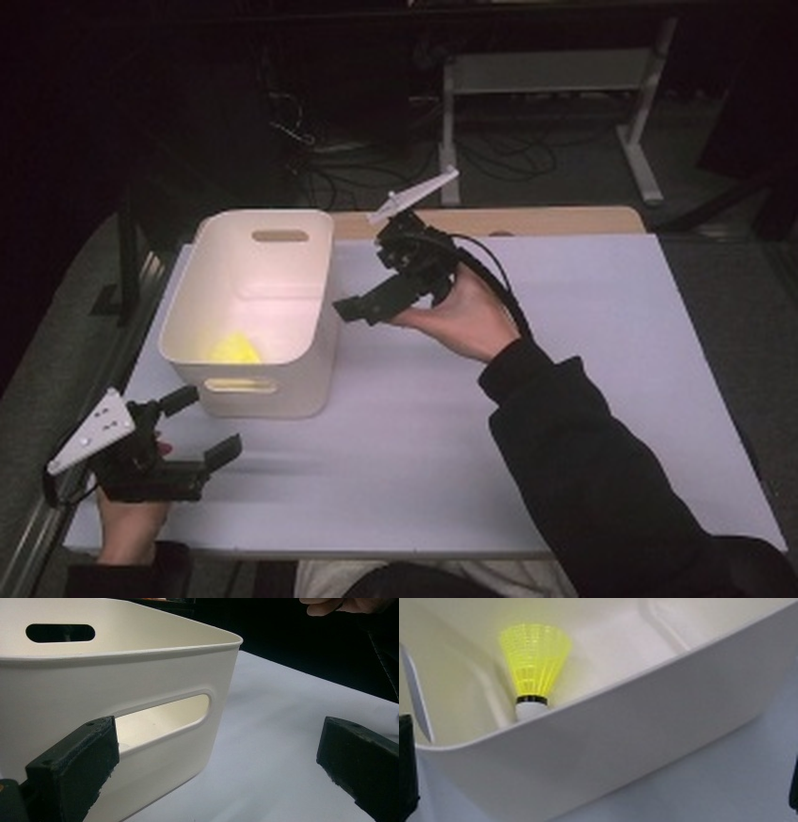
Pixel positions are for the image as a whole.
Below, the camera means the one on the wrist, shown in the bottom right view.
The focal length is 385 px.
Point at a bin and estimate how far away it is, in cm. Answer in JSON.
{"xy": [650, 710], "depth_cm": 20.2}
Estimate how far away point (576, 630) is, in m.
0.38
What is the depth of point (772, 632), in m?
0.20
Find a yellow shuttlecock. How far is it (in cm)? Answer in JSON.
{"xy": [534, 669], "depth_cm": 32.8}
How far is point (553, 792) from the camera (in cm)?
24.0
